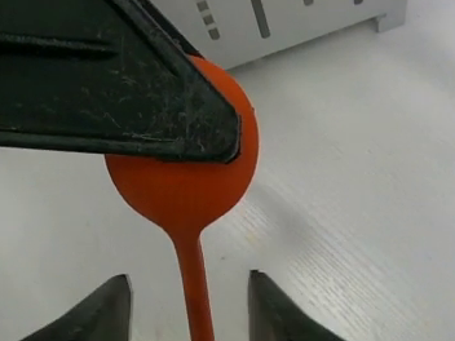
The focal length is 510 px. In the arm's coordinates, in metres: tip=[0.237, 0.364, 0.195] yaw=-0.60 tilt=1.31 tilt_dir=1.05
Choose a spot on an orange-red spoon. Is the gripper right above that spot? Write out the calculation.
Orange-red spoon: at (176, 195)
Going straight down, the gripper lands at: (188, 285)
Offset right in the image ≈ 0.006 m, ignoring height (the point only appears left of the landing spot because of the viewpoint)
Offset up in the image ≈ 0.015 m
Image right, in the arm's axes = (cos(yaw), sin(yaw)) = (cos(-0.60), sin(-0.60)) = (0.825, -0.565)
Image up, in the arm's axes = (-sin(yaw), cos(yaw)) = (0.565, 0.825)
Move = offset right × image right + offset up × image up = 0.006 × (0.825, -0.565) + 0.015 × (0.565, 0.825) = (0.013, 0.009) m
Goal = tip + move = (0.237, 0.364) + (0.013, 0.009) = (0.250, 0.373) m
Length of the move = √(0.013² + 0.009²) = 0.016 m
Lined up (within 0.02 m)? 0.016 < 0.02, so yes
